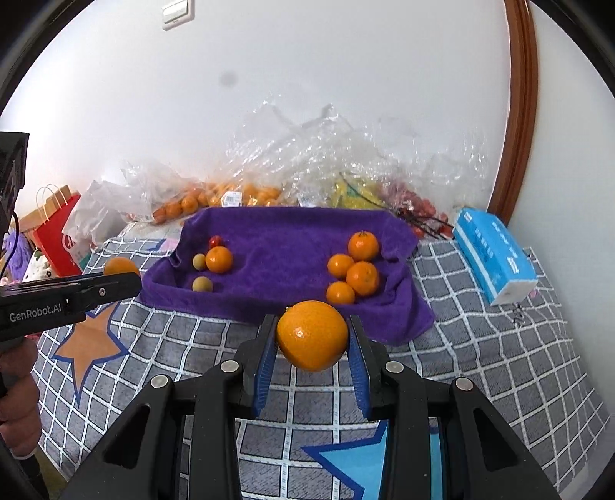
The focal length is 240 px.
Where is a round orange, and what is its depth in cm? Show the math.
Location: (361, 276)
Edges: (352, 265), (376, 290)
Apparent size = sqrt((376 - 352)^2 + (290 - 265)^2) = 35 px
Actual size: about 4.1 cm
Distance from the camera = focal length * actual size / apparent size = 240 * 4.1 / 35 = 28.1 cm
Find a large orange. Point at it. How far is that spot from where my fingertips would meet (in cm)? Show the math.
Where the fingertips would meet: pixel (313, 327), depth: about 12.9 cm
Large orange: pixel (312, 332), depth: about 9.9 cm
Forward = object depth - fingertip depth = 9.9 - 12.9 = -3.0 cm
Right of the fingertips: about -0.1 cm
Down from the fingertips: about -0.6 cm
Distance = sqrt(forward^2 + right^2 + down^2) = sqrt((-3.0)^2 + (-0.1)^2 + (-0.6)^2) = 3.1 cm
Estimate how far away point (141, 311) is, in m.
0.268
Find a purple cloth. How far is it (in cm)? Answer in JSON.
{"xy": [283, 249], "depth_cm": 36.8}
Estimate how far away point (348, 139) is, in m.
0.358
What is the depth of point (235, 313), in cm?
26.1
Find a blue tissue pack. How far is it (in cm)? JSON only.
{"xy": [504, 273], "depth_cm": 23.3}
